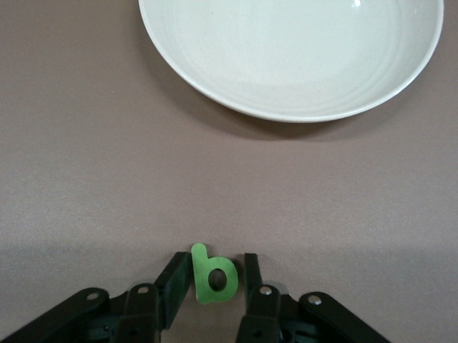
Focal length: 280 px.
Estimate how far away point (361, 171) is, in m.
0.176
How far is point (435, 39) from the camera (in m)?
0.168
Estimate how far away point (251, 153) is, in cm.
17.7
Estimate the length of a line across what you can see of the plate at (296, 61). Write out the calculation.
Actual size ≈ 15.5 cm
Edges: (166, 61), (428, 61)
Size in pixels = 428 − 166 = 262 px
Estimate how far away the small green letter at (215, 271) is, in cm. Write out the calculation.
Actual size ≈ 2.3 cm
Edges: (194, 274), (235, 269)
Size in pixels = √((235 − 194)² + (274 − 269)²) = 41 px
Distance = focal length × actual size ÷ size in pixels = 280 × 2.3 ÷ 41 = 15.7 cm
